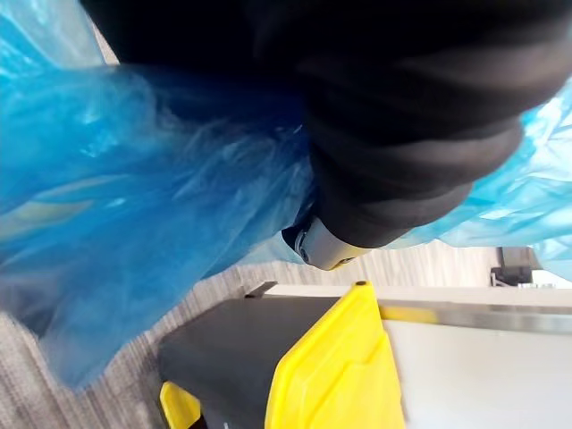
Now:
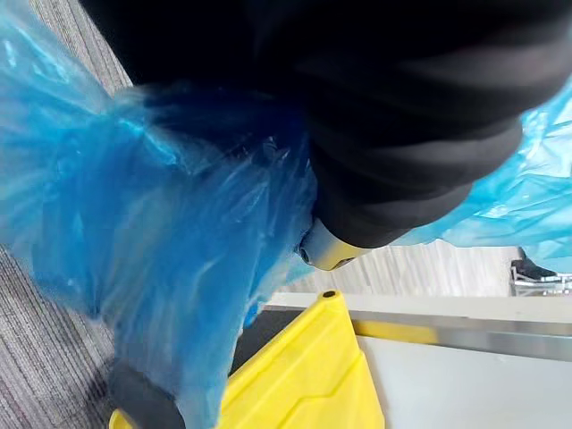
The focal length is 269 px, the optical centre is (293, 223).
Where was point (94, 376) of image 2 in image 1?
[146, 352]
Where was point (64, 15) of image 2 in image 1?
hidden
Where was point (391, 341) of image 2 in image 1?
[409, 324]
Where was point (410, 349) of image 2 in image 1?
[425, 329]
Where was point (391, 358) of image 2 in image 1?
[408, 338]
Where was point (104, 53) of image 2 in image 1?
hidden
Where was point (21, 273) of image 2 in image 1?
hidden
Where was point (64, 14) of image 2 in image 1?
hidden
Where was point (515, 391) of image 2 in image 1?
[509, 361]
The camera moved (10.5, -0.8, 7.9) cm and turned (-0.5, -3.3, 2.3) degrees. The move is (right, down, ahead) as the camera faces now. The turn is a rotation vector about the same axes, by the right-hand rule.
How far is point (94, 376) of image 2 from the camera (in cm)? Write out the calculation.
Same point in image 1: (146, 352)
Lens distortion: small
With the camera's turn undone = (146, 352) rotated by (0.5, 3.3, -2.3) degrees = (171, 351)
Disparity in x = 171 - 94 = 77 px
Pixels from centre = 171 - 293 = -122 px
Depth = (focal length * move right - pixels from centre * move ahead) / disparity = (269 * 10.5 - (-122) * 7.9) / 77 = (2824.5 - (-963.8)) / 77 = 3788.3 / 77 = 49.2 cm
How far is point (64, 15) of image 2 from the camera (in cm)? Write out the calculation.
Same point in image 1: hidden, so can't triangulate
Depth: about 52.8 cm
